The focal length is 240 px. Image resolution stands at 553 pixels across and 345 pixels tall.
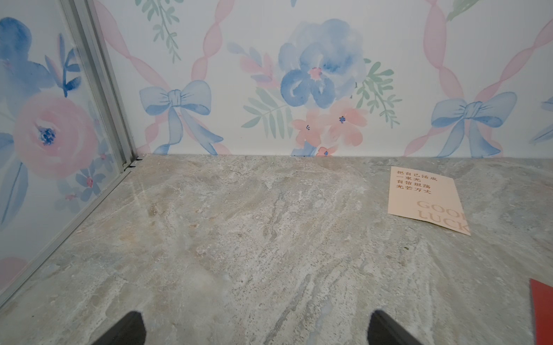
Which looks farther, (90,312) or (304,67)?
(304,67)

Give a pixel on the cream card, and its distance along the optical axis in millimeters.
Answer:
(426, 198), 365 millimeters

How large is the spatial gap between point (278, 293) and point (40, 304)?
230 millimetres

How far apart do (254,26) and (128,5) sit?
212 millimetres

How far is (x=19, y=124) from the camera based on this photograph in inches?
11.14

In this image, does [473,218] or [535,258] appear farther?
[473,218]

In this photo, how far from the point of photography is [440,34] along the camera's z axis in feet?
1.424

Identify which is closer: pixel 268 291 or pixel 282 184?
pixel 268 291

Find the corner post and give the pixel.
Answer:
(99, 80)

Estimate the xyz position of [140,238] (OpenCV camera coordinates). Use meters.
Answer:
(-0.170, 0.077, 0.275)

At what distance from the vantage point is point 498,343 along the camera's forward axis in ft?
0.660

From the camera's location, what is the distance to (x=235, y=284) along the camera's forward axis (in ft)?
0.756

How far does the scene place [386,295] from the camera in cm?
23.1

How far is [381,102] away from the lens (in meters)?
0.478

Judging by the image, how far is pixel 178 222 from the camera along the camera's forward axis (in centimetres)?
30.4

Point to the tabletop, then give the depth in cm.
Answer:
(216, 263), 25.1 cm

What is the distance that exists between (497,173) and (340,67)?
0.320 metres

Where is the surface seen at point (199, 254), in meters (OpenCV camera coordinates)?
(-0.090, 0.089, 0.261)

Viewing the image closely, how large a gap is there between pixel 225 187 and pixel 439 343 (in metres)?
0.300

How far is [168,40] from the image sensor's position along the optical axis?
41.4cm
